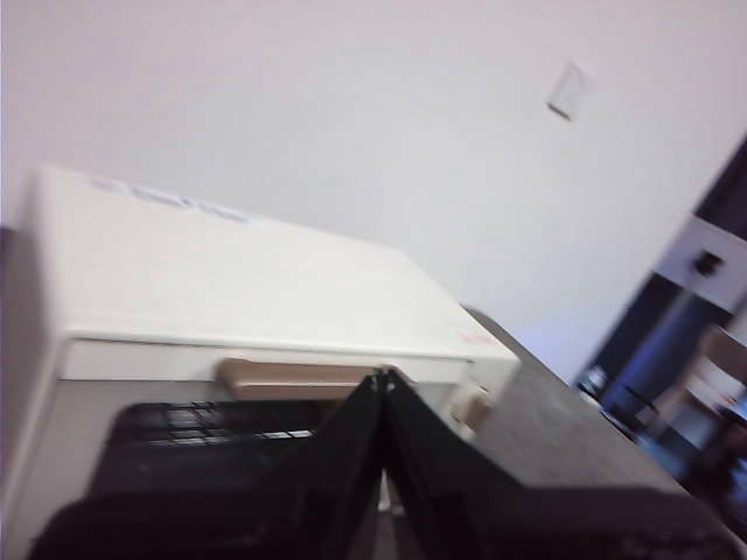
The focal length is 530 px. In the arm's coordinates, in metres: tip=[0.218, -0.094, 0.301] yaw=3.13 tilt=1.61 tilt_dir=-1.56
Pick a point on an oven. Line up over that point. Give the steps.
Oven: at (235, 281)
Spot straight below the gripper: below the image
Error right in the image: about -0.071 m
Error up in the image: about 0.220 m
Image right, in the arm's axes = (cos(yaw), sin(yaw)) = (cos(3.13), sin(3.13)) = (-1.000, 0.012)
Image up, in the arm's axes = (-sin(yaw), cos(yaw)) = (-0.012, -1.000)
Move = error right * image right + error up * image up = -0.071 * (-1.000, 0.012) + 0.220 * (-0.012, -1.000) = (0.068, -0.221) m
New position = tip + move = (0.218, -0.094) + (0.068, -0.221) = (0.286, -0.315) m
Length of the move = sqrt(0.068^2 + (-0.221)^2) = 0.231 m
Lined up before the move (within 0.02 m)? 0.231 >= 0.02, so no
